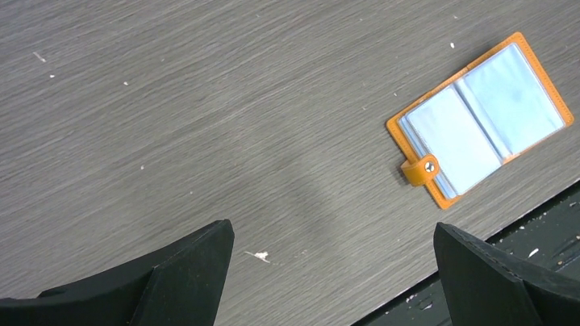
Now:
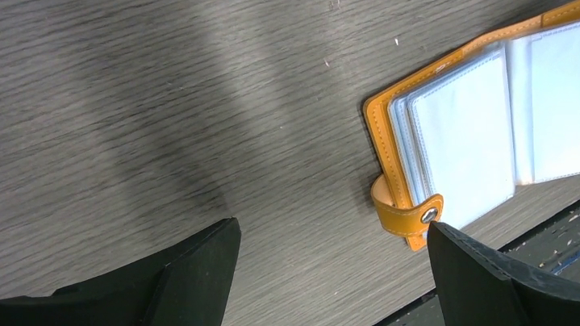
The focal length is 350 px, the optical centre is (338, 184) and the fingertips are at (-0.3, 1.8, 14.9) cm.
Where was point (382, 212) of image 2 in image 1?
[406, 172]
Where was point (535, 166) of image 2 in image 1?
[508, 144]
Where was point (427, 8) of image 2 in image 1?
[406, 78]
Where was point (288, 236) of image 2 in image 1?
[360, 198]
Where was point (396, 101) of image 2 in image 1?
[400, 118]
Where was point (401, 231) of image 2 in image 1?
[419, 181]
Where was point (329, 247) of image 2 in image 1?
[387, 205]
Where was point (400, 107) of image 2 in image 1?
[403, 121]
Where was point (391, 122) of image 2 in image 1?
[401, 129]
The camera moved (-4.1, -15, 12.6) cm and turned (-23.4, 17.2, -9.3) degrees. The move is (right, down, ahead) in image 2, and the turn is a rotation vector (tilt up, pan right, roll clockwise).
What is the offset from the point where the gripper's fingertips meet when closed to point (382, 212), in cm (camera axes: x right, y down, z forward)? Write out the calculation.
In image 1: (406, 172)
Lens distortion: small
Corrected for the turn = (406, 172) rotated by (23.4, -17.2, 9.3) degrees = (314, 23)
Disparity in y = 23 - 212 = -189 px
Pixels from centre = 23 - 184 = -161 px
Depth = (focal length * move down - pixels from centre * move ahead) / disparity = (350 * (-15) - (-161) * 12.6) / (-189) = (-5250 - (-2028.6)) / (-189) = -3221.4 / (-189) = 17.0 cm
Right of the camera = (x - centre x) * depth / focal length = (382 - 338) * 17.0 / 350 = 2.1 cm
Down from the camera = (y - centre y) * depth / focal length = (212 - 184) * 17.0 / 350 = 1.4 cm
Offset = (right, down, depth) - fingertips = (2.1, 1.4, 17.0) - (-0.3, 1.8, 14.9) = (2.4, -0.4, 2.1) cm
If I closed now, would that point be between the fingertips? no
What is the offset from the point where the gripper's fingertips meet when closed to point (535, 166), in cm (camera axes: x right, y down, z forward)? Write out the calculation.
In image 1: (508, 144)
Lens distortion: small
Corrected for the turn = (508, 144) rotated by (23.4, -17.2, 9.3) degrees = (419, 17)
Disparity in y = 17 - 166 = -149 px
Pixels from centre = 17 - 184 = -167 px
Depth = (focal length * move down - pixels from centre * move ahead) / disparity = (350 * (-15) - (-167) * 12.6) / (-149) = (-5250 - (-2104.2)) / (-149) = -3145.8 / (-149) = 21.1 cm
Right of the camera = (x - centre x) * depth / focal length = (535 - 338) * 21.1 / 350 = 11.9 cm
Down from the camera = (y - centre y) * depth / focal length = (166 - 184) * 21.1 / 350 = -1.1 cm
Offset = (right, down, depth) - fingertips = (11.9, -1.1, 21.1) - (-0.3, 1.8, 14.9) = (12.2, -2.9, 6.2) cm
If I closed now, would that point be between the fingertips? no
